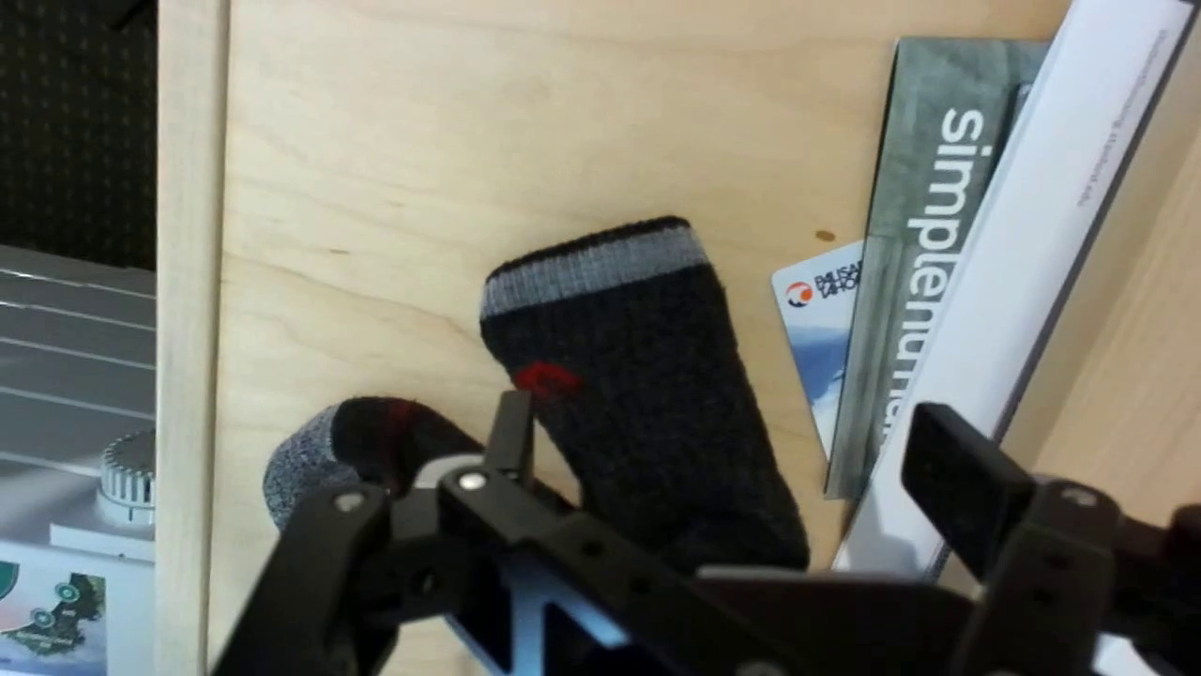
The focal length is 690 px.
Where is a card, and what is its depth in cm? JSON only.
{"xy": [817, 320], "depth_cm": 23.4}
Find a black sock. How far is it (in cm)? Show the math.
Position in the image: (657, 376)
Edge pixels: (558, 448), (749, 383)
Size in the image = √((749 − 558)² + (448 − 383)²) = 202 px
Actual size ≈ 6.1 cm
Depth = focal length × actual size ÷ size in the image = 690 × 6.1 ÷ 202 = 20.8 cm
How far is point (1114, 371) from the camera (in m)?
0.20
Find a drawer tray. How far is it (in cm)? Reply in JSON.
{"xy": [374, 187], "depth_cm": 21.7}
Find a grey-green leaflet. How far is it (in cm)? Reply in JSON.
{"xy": [924, 187], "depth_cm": 21.7}
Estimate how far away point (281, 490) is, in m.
0.22
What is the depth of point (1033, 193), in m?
0.22
